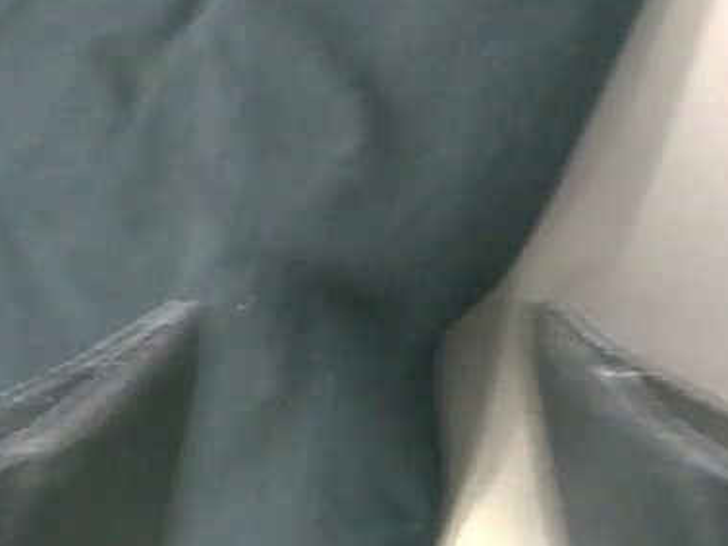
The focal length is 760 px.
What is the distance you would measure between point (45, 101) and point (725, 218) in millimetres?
178

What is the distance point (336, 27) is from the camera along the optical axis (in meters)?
0.156

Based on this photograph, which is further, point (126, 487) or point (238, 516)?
point (238, 516)

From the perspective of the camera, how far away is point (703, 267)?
13.2cm

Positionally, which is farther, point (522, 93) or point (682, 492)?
point (522, 93)

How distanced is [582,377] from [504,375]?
0.046 metres

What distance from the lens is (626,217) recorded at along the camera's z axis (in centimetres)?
13.8

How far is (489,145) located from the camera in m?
0.146

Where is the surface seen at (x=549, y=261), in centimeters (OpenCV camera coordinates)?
(3.6, -0.2, 14.7)

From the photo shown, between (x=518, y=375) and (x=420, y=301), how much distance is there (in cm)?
2.5

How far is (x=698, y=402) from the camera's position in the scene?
9.6cm

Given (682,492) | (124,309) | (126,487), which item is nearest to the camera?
(682,492)

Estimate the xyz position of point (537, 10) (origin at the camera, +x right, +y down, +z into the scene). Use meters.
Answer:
(0.034, -0.051, 0.141)

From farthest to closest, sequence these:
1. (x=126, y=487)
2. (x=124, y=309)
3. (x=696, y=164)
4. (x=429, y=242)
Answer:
(x=124, y=309) → (x=429, y=242) → (x=696, y=164) → (x=126, y=487)

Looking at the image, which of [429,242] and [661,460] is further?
[429,242]

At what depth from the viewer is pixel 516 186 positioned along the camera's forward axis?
0.486ft

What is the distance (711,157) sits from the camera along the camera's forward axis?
0.130 m

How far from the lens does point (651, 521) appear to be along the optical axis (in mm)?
81

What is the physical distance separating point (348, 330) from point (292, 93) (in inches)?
2.03

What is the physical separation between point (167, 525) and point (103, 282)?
102 mm

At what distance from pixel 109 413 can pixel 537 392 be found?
0.250 feet

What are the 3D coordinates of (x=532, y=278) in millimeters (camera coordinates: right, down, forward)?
(33, 1, 149)

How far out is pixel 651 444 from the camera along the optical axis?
0.082 meters
